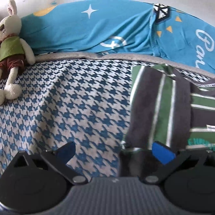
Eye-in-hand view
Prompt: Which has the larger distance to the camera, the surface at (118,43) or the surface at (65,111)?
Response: surface at (118,43)

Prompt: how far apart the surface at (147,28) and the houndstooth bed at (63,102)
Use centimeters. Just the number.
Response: 28.2

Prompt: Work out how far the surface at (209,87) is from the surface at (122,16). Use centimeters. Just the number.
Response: 29.7

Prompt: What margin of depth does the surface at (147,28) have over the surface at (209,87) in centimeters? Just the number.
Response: 3.9

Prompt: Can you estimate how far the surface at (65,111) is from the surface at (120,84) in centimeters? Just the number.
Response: 11.6

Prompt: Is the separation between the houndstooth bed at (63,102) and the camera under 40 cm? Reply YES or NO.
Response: YES

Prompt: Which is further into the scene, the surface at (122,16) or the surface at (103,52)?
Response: surface at (103,52)

